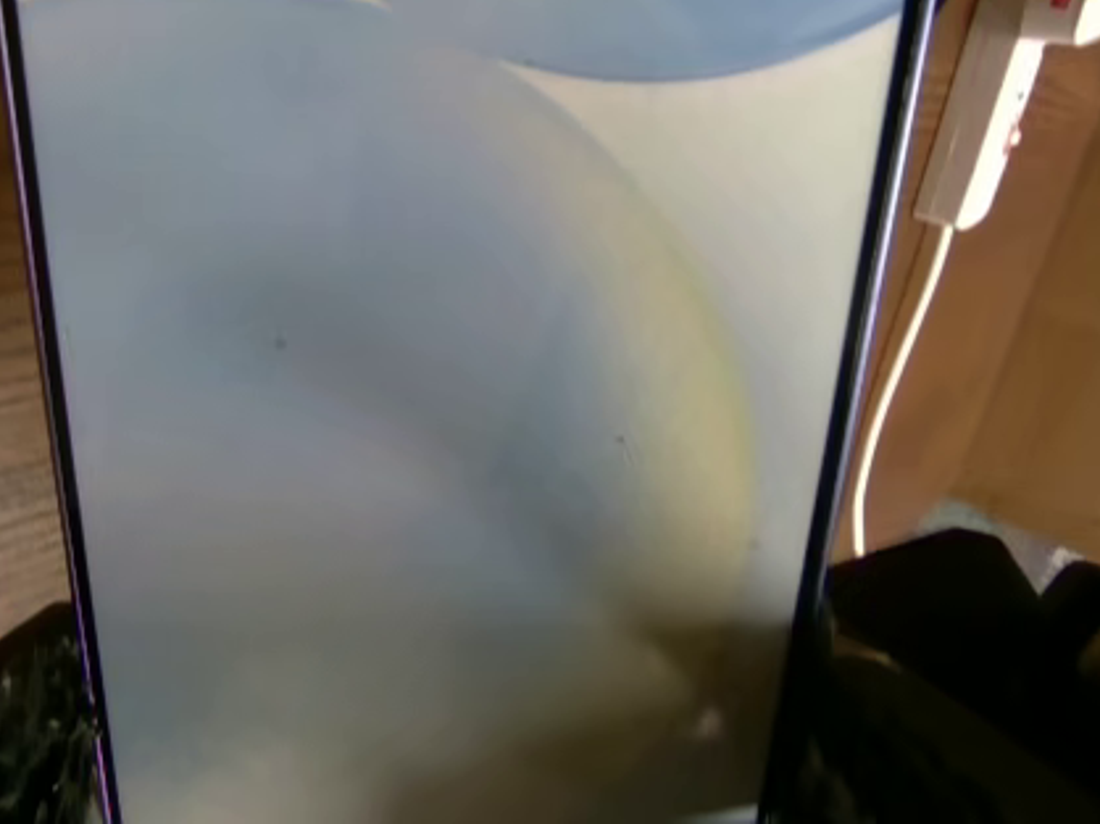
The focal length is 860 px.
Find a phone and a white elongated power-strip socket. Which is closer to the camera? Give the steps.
Phone: pixel (459, 127), depth ≈ 7.0 cm
White elongated power-strip socket: pixel (996, 98), depth ≈ 43.4 cm
Compare the depths: 7.0 < 43.4
Closer to the camera: phone
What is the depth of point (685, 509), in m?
0.081
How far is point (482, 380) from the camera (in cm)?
7.7
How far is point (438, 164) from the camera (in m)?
0.071
